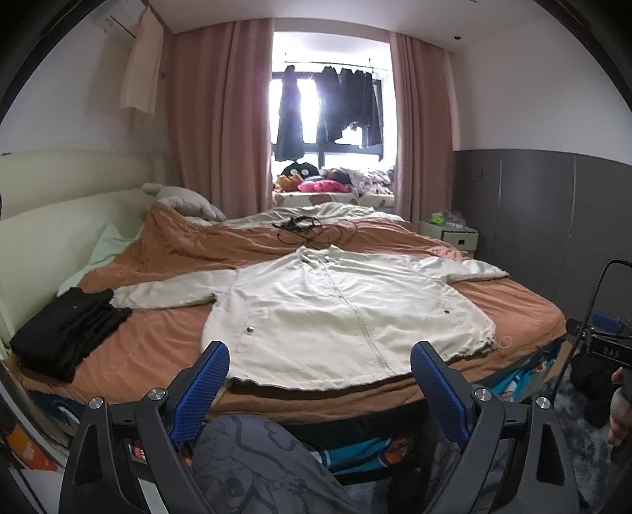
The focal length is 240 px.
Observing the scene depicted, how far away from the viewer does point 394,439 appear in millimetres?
431

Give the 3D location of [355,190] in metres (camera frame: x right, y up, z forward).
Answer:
(0.328, 0.725, 2.019)

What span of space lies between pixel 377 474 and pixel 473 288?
0.63 m

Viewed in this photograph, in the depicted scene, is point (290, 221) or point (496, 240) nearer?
point (290, 221)

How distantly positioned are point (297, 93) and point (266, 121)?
0.68 metres

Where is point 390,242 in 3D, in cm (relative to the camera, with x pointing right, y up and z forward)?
(36.0, 15.7, 117.2)

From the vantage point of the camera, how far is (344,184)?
2.11 m

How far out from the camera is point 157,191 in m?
1.16

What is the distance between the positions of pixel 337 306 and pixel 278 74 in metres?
2.52

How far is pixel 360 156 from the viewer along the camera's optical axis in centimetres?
271.4

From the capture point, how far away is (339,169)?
2.10 m

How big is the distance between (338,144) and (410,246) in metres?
2.08

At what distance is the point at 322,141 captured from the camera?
231.1 cm

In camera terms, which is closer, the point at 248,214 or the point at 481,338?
the point at 481,338

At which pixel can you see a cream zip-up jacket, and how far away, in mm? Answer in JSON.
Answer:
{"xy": [339, 308], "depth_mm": 565}

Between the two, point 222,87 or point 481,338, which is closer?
point 481,338

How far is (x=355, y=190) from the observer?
2.02m

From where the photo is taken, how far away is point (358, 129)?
2315 millimetres
